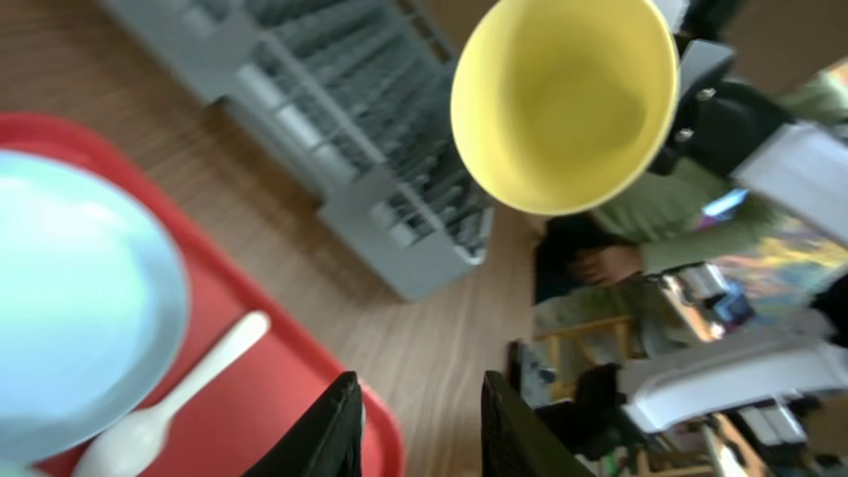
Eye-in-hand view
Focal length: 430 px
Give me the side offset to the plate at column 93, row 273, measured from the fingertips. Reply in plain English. The lateral move that lines the hand up with the plate is 22.2 centimeters left.
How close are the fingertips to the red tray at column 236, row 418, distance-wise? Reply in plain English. The red tray lies roughly 27.7 centimeters from the fingertips.
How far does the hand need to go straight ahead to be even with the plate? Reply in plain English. The along-axis distance from the fingertips to the plate works out to 17.6 centimeters.
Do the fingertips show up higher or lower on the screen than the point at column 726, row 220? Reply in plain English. In the photo, the fingertips appear lower than the point at column 726, row 220.
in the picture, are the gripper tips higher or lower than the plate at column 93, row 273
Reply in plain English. In the picture, the gripper tips appear lower than the plate at column 93, row 273.
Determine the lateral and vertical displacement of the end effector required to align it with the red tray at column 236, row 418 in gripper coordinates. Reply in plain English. The in-plane displacement from the gripper axis to the red tray at column 236, row 418 amounts to 13.8 centimeters left and 18.4 centimeters down.
